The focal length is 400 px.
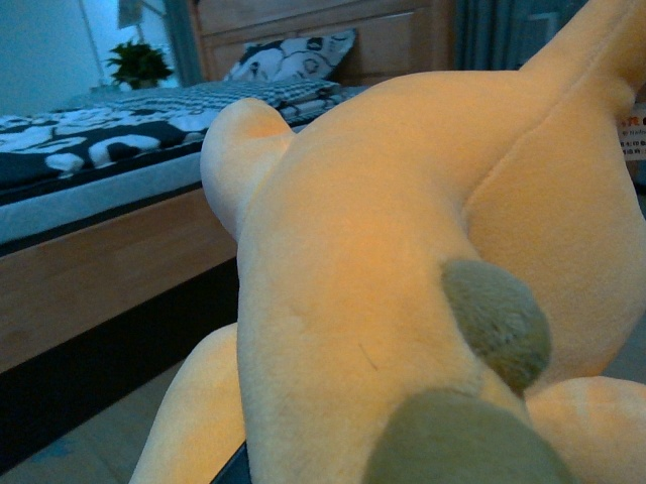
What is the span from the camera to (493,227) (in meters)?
0.11

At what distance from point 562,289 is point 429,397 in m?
0.07

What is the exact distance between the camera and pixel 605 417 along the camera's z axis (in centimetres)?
10.0

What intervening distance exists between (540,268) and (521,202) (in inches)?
0.74

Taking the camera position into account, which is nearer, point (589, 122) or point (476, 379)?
point (476, 379)

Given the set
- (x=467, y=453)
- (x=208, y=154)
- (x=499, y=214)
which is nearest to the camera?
(x=467, y=453)

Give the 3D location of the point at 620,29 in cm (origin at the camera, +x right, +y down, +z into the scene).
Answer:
(9.2, -6.7, 12.3)

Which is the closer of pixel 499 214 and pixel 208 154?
pixel 499 214

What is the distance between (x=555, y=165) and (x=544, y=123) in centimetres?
1.3

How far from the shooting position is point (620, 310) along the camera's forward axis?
0.12 metres

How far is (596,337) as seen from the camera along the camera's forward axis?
0.374 feet

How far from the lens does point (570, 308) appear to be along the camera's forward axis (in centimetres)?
11.1

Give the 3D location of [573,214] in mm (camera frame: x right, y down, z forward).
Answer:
(70, -9, 111)

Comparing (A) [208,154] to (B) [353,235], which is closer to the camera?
(B) [353,235]

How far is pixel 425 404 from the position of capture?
64mm

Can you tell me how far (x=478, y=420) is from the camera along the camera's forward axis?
0.06 metres

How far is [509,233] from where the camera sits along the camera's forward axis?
107 mm

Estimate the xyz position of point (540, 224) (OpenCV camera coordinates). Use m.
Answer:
(0.059, -0.006, 0.108)

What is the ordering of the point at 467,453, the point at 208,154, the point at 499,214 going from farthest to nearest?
the point at 208,154 → the point at 499,214 → the point at 467,453

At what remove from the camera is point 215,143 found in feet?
0.49

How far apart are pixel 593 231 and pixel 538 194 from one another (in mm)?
20

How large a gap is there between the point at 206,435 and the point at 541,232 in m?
0.10
